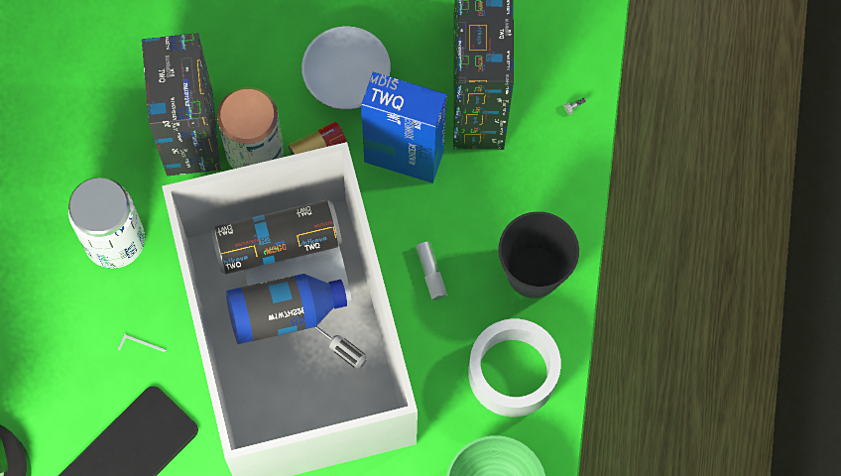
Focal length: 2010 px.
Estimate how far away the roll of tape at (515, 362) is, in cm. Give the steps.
Actual span: about 10.6 cm
Edge pixels: (498, 414), (529, 321)
Span in pixels = sqrt((529 - 498)^2 + (414 - 321)^2) = 98 px
Distance from the camera = focal length * actual span / span in pixels = 2010 * 10.6 / 98 = 217.4 cm
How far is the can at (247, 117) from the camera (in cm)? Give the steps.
Actual span: about 8.9 cm
Edge pixels: (241, 88), (258, 163)
Span in pixels = sqrt((258 - 241)^2 + (163 - 88)^2) = 77 px
Distance from the camera = focal length * actual span / span in pixels = 2010 * 8.9 / 77 = 232.3 cm
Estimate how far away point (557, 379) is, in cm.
217.8
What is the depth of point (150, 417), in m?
2.202
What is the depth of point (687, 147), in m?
3.014
